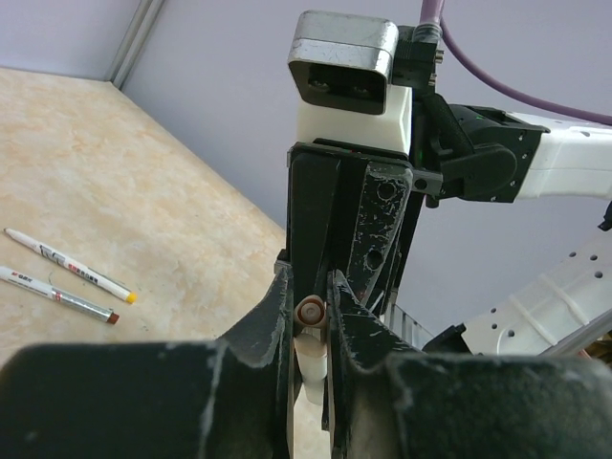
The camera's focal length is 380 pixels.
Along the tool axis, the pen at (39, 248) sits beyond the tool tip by 0.124 meters.
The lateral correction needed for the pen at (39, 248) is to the left.
